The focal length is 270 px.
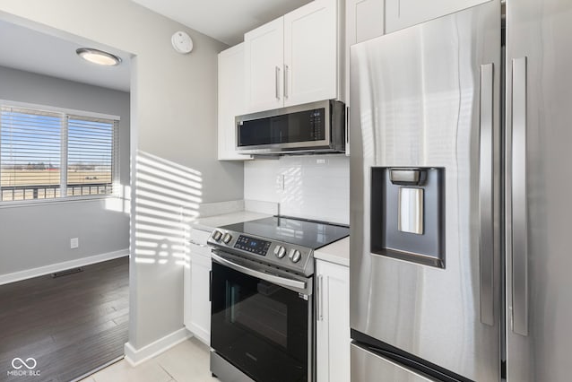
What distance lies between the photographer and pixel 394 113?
951 mm

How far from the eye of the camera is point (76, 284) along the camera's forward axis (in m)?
3.20

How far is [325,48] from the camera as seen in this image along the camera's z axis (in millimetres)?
1612

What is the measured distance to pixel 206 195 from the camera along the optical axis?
238 centimetres

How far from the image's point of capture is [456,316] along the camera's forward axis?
842 millimetres

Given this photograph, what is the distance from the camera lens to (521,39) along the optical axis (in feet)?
2.40

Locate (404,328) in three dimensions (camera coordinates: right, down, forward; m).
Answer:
(0.41, 0.47, 0.94)

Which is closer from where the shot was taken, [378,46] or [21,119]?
[378,46]

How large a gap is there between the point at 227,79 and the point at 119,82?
234 centimetres

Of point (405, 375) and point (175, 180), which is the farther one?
point (175, 180)

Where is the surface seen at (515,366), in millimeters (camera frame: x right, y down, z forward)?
(643, 490, 764)

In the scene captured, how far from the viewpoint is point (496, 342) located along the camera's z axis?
788 mm

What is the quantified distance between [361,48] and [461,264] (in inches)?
32.2

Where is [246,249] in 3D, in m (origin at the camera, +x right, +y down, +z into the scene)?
(-0.24, 0.35, 1.61)

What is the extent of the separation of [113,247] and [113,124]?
188 centimetres

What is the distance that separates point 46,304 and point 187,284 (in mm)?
1762

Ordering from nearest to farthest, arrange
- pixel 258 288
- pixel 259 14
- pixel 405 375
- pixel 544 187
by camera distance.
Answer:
pixel 544 187
pixel 405 375
pixel 258 288
pixel 259 14

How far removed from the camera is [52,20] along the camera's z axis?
5.06 ft

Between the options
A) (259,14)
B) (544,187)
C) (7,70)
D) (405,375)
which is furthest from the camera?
(7,70)

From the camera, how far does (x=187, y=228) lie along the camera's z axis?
7.14 ft

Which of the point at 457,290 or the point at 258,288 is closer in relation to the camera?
the point at 457,290

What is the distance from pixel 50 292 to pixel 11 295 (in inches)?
14.1

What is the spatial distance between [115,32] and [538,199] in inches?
92.2
